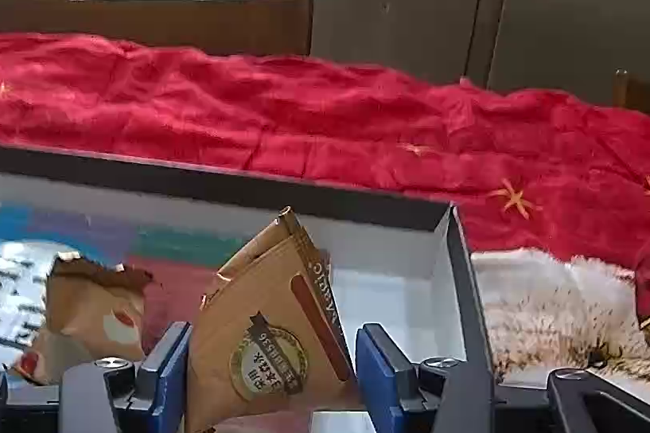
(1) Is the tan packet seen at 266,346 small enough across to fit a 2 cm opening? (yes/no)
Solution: no
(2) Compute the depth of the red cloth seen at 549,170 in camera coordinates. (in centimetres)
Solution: Its depth is about 34.2 cm.
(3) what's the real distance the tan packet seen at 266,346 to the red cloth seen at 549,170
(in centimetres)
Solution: About 28.5 cm, straight-line.
